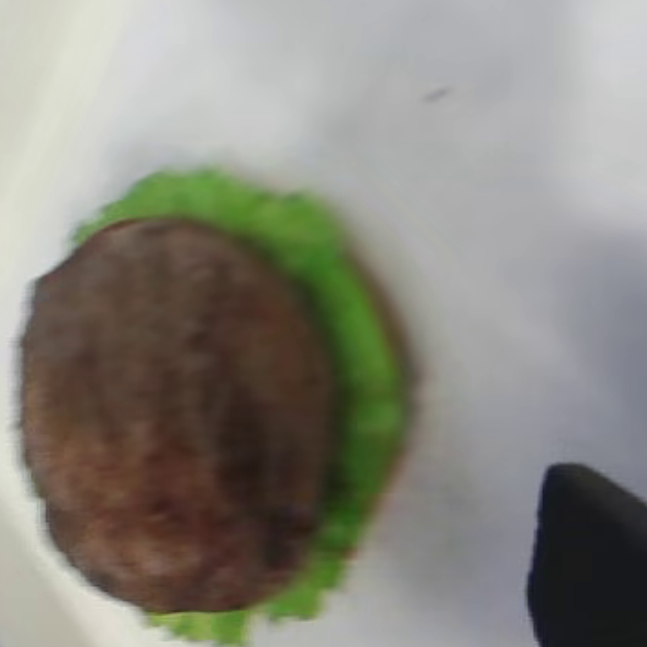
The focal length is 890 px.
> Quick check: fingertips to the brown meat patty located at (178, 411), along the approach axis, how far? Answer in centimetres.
5.5 cm or so.
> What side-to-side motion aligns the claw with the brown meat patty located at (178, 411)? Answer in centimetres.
Maybe 1.3 cm to the left.
